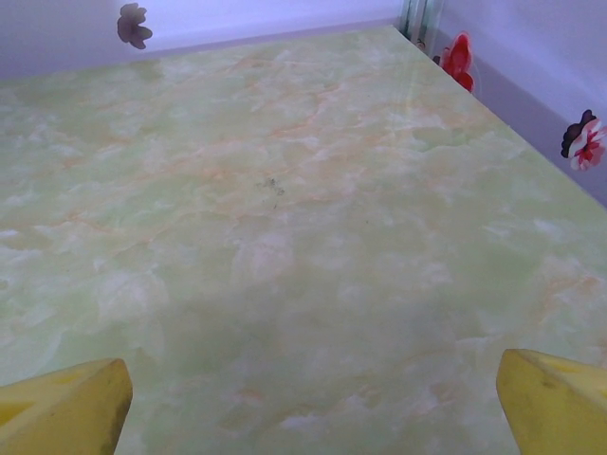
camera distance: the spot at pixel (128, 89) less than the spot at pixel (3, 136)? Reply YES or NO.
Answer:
NO
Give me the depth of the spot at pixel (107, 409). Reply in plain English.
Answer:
Maybe 85 mm.
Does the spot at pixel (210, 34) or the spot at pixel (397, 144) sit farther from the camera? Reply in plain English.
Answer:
I think the spot at pixel (210, 34).
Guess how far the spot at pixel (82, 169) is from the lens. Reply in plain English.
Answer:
Around 254 mm.
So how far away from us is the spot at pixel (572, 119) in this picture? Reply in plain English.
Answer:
Estimated at 299 mm.
